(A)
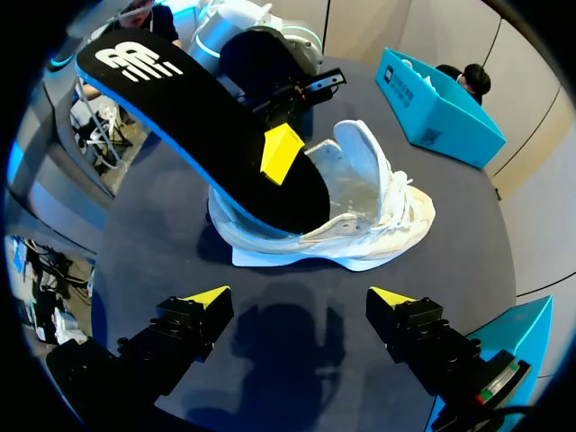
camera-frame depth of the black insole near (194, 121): Depth: 74 millimetres.
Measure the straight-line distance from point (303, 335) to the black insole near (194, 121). They're about 232 millimetres apart.
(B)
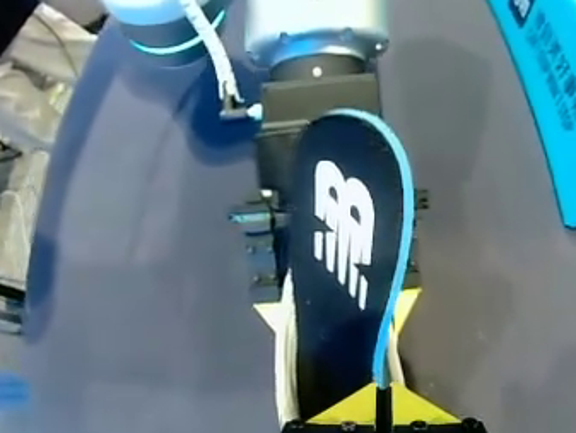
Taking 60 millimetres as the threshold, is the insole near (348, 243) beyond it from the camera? Yes
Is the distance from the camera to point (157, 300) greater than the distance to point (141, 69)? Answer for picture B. No
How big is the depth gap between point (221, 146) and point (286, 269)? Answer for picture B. Roughly 123 millimetres farther from the camera.
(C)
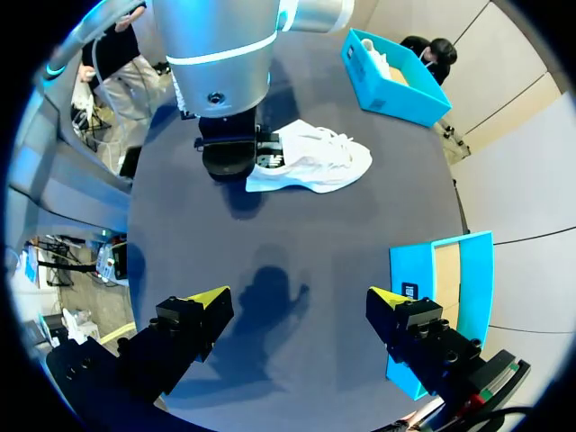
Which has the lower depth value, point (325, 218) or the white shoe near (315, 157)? Going with the white shoe near (315, 157).
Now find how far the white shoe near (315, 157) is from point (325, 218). I'd say 140 millimetres.
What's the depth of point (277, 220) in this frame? 387 millimetres from the camera.
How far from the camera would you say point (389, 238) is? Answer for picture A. Estimated at 197 millimetres.
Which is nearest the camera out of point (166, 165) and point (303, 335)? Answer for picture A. Point (303, 335) is closer.
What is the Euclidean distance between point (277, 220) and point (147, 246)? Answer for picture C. Best guess: 316 millimetres.
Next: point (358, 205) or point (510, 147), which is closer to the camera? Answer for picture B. Point (358, 205) is closer to the camera.
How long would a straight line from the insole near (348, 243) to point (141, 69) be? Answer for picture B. That's roughly 477 millimetres.
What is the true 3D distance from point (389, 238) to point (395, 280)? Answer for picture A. My estimate is 77 millimetres.
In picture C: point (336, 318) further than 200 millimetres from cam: Yes
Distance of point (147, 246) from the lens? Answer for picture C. The depth is 332 millimetres.
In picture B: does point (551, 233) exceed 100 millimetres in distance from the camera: Yes
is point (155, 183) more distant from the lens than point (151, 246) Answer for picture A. Yes
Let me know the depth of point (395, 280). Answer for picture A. About 231 millimetres from the camera.
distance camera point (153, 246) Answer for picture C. It's 335 millimetres away.
